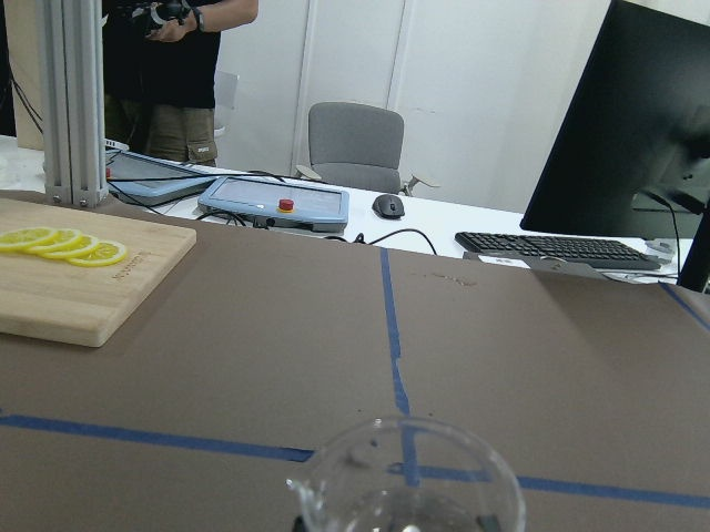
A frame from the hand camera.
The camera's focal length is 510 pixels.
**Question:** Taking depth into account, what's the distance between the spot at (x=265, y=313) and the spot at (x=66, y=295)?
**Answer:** I'd say 171 mm.

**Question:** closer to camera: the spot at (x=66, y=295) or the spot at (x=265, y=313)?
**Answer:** It looks like the spot at (x=66, y=295) is nearer.

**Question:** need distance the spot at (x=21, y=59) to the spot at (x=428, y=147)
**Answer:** They're about 1801 mm apart.

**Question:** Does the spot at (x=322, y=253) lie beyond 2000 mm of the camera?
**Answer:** No

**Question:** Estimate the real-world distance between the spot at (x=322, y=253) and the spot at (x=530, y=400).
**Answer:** Straight line: 323 mm.

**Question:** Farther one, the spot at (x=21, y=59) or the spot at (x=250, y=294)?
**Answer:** The spot at (x=21, y=59) sits farther back.

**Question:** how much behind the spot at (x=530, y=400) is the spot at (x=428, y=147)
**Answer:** About 2121 mm.

